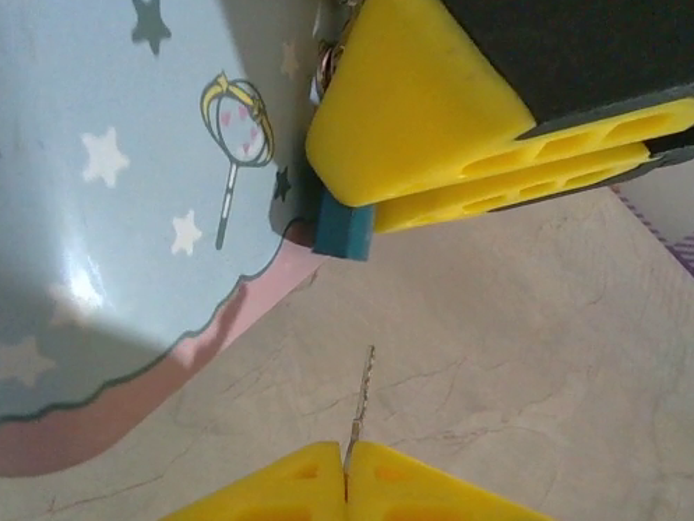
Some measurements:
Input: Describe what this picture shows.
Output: Two yellow grippers work over a pale marbled surface, one holding a small blue-teal block and the other a thin metal piece, beside a light blue surface decorated with stars and a wand and edged in pink.
Input: Out of pixel (482, 7) and the spot at (344, 228), which is closer in? Answer in a sentence.
Output: Of pixel (482, 7) and the spot at (344, 228), the shallower in depth is pixel (482, 7).
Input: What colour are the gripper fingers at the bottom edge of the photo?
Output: Yellow
Input: So how far away from us is the table at (531, 351) in this picture (cm)? No need to be exact. Answer in a sentence.
Output: Seen from the camera, the table at (531, 351) lies at a depth of 31 centimeters.
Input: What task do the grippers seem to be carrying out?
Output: Handling small objects
